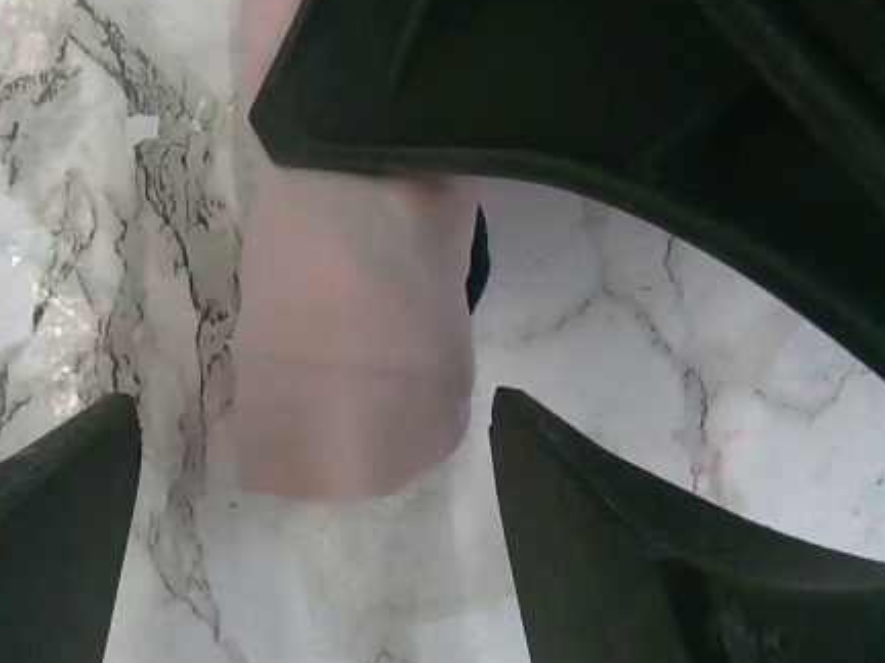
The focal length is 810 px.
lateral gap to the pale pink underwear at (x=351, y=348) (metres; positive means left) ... -0.007
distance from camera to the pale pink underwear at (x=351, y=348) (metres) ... 0.134
